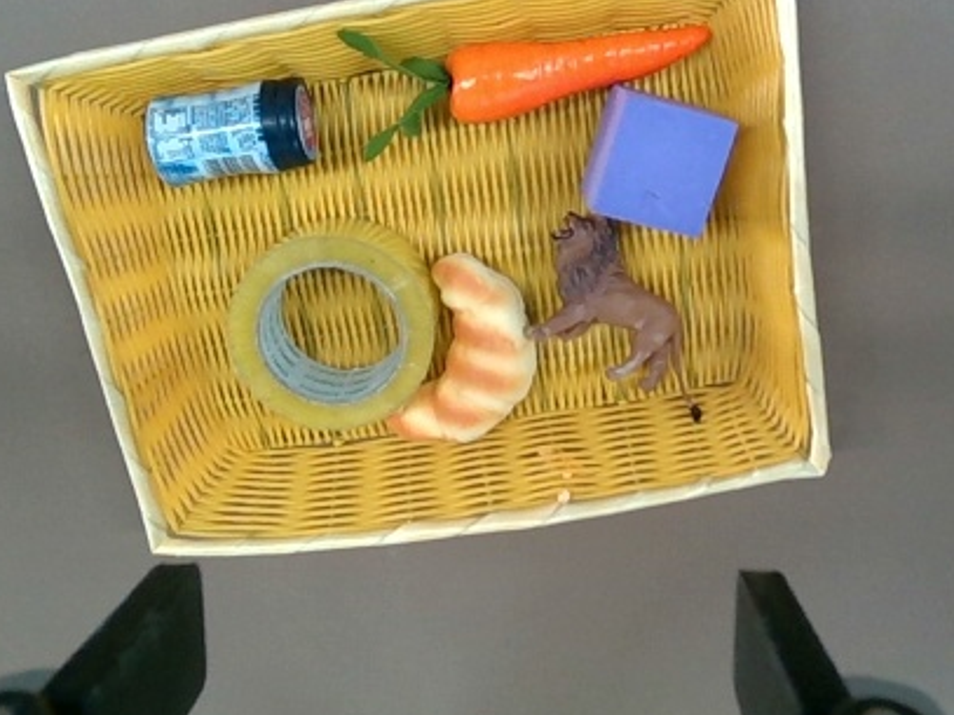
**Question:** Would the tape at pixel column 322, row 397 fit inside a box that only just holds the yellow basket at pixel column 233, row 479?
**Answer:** yes

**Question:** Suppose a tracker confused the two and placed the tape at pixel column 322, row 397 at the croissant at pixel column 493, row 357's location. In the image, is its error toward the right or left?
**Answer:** right

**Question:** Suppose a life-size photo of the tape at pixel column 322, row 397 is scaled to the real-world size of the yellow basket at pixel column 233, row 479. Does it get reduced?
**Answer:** no

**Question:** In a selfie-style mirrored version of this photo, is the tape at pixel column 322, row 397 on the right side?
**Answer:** yes

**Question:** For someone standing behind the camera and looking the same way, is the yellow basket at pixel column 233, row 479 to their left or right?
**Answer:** left

